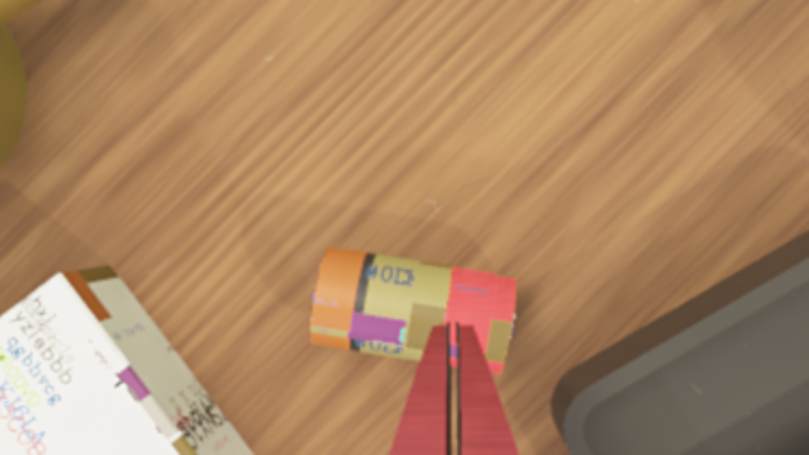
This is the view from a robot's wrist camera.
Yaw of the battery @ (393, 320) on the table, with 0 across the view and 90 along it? 9°
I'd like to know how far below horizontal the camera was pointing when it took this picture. 87°
